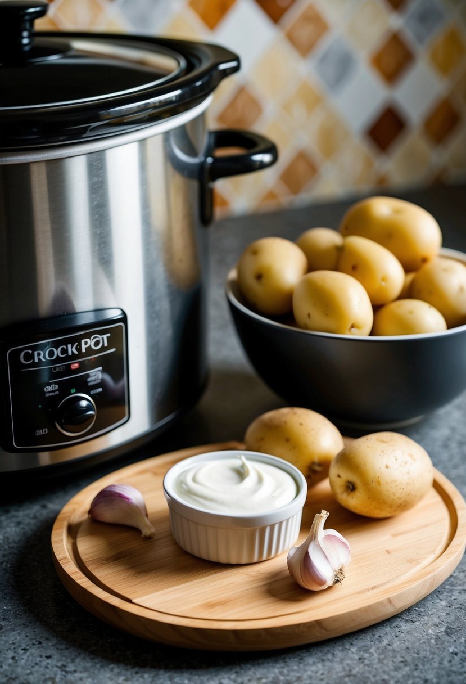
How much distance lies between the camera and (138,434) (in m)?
0.78

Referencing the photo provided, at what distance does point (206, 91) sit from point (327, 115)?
2.97ft

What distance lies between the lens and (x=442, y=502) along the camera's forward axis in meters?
0.74

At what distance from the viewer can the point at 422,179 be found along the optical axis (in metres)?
1.76

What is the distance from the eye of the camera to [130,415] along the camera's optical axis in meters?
0.77

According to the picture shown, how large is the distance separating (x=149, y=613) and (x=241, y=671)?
78 mm

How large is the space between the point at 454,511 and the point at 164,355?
0.30 metres

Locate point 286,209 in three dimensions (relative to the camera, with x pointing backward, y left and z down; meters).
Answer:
(-1.61, -0.11, -0.26)

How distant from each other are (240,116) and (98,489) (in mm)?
939

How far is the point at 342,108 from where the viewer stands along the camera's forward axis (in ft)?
5.26

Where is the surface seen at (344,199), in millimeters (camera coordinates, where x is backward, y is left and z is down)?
(-1670, -230, -293)

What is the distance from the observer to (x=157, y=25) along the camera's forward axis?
54.7 inches

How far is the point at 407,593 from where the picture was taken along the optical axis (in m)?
0.62

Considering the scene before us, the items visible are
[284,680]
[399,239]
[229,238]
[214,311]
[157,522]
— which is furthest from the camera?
[229,238]

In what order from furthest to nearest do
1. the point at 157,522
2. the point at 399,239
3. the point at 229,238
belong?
the point at 229,238
the point at 399,239
the point at 157,522

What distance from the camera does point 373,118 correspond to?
1646 millimetres

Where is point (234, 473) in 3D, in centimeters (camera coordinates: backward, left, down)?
(-68, 0, 11)

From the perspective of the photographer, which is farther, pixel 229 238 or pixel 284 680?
pixel 229 238

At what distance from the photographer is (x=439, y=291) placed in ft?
2.71

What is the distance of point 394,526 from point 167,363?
0.26 meters

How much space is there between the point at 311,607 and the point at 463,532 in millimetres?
169

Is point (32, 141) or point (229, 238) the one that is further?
point (229, 238)

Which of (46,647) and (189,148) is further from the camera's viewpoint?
(189,148)
